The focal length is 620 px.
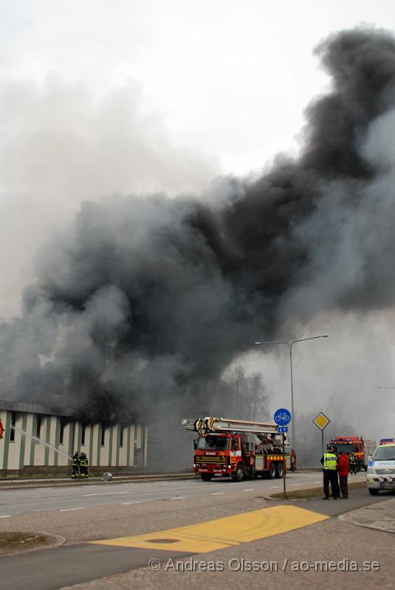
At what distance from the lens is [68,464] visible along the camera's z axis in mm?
44125

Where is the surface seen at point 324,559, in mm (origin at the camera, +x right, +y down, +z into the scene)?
(1607, 3349, 7898)

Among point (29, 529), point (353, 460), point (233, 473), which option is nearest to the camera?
point (29, 529)

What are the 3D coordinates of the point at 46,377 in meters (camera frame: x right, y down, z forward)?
(-11.40, 6.26, 47.03)

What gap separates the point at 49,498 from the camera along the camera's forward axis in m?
18.5

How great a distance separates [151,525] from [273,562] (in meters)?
4.26

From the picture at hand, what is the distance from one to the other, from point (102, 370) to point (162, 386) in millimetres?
5281

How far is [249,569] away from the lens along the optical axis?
7137 millimetres

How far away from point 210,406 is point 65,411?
1732 centimetres

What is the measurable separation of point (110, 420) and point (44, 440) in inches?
283

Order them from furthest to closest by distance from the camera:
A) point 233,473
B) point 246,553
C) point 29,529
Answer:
point 233,473, point 29,529, point 246,553

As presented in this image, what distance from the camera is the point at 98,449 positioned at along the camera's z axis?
4791 centimetres

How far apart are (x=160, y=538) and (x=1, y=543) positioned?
2352 millimetres

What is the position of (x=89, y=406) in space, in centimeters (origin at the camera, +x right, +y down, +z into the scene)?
(-817, 848, 4731)

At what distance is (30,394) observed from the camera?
152 ft

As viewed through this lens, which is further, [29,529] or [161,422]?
[161,422]

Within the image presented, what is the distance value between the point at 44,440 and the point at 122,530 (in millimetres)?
34052

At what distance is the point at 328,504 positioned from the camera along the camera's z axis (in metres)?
15.7

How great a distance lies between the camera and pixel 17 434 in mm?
40375

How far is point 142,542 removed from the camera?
9219mm

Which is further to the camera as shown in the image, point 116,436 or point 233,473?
point 116,436

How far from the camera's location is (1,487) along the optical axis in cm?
2380

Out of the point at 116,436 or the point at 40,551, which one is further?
the point at 116,436
